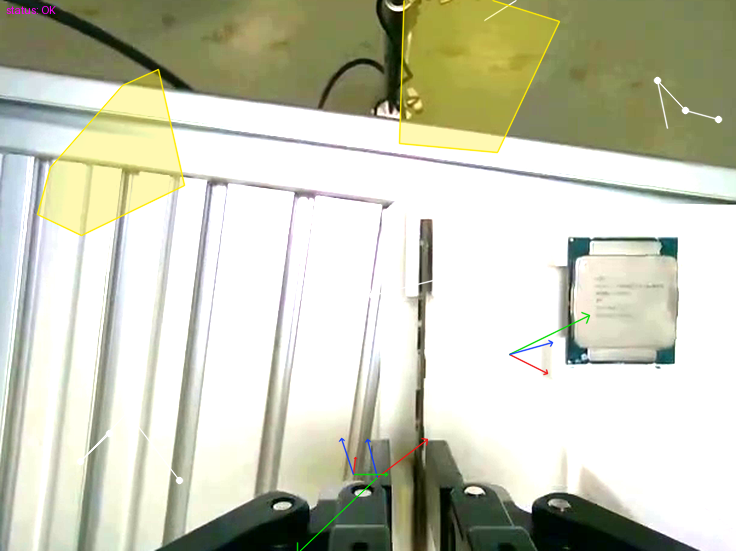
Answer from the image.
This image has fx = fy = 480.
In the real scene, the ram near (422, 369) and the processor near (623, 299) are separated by 3 inches, point to point.
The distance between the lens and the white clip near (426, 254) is 7 inches.
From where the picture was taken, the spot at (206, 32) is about 42 inches away.
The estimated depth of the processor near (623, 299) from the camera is 7 inches.
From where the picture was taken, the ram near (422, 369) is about 8 inches away.
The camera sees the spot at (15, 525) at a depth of 8 inches.
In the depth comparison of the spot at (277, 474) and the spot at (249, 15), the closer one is the spot at (277, 474).
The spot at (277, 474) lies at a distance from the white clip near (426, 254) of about 5 inches.
